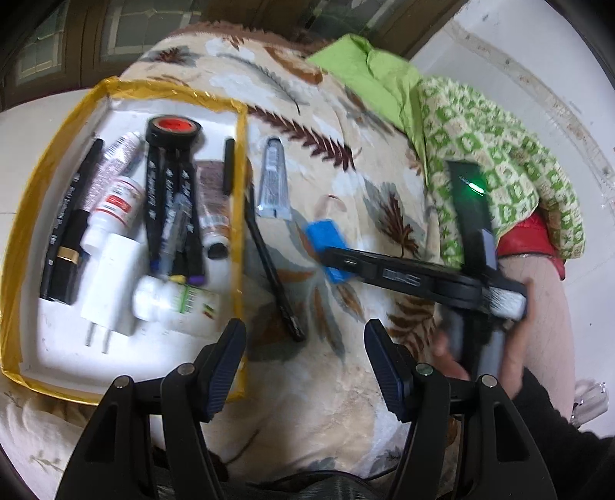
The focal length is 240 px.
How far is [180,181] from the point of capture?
0.591 feet

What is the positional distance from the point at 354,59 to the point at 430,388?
716mm

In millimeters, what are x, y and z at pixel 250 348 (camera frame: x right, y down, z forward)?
(-44, 70, 177)

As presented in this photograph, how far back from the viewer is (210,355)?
0.086 meters

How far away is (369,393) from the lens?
0.645 ft

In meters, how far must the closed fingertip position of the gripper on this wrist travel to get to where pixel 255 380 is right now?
0.081

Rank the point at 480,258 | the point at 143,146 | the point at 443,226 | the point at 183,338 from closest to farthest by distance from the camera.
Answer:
the point at 480,258, the point at 183,338, the point at 143,146, the point at 443,226

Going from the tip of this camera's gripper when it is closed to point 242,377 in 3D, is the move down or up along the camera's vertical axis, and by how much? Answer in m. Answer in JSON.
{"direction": "down", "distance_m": 0.046}

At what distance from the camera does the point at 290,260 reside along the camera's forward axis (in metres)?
0.227

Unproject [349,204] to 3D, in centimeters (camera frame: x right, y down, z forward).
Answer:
(5.7, -7.2, 29.8)

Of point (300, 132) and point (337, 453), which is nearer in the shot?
point (337, 453)

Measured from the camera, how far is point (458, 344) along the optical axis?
14.0 cm

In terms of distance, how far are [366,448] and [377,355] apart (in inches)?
6.31

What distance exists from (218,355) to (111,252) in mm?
94

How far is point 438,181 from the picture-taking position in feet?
1.287

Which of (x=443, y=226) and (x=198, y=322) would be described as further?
(x=443, y=226)

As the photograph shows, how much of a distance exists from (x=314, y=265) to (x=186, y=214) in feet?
0.431

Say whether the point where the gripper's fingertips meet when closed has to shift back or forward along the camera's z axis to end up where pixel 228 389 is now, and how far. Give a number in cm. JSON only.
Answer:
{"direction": "back", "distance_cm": 4.6}

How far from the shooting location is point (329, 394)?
18.9 centimetres

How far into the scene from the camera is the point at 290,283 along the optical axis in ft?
0.712

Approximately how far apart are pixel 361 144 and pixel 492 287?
33.7cm

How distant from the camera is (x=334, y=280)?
23.1 centimetres

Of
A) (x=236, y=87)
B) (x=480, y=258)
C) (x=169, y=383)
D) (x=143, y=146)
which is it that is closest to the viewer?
(x=169, y=383)

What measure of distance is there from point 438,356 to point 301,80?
0.516 meters

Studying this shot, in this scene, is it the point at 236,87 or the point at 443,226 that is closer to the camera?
the point at 236,87

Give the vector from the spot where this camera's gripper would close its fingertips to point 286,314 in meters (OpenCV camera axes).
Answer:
(-0.016, 0.011, 0.067)

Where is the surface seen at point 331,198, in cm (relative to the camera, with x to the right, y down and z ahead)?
(3.3, -7.7, 28.8)
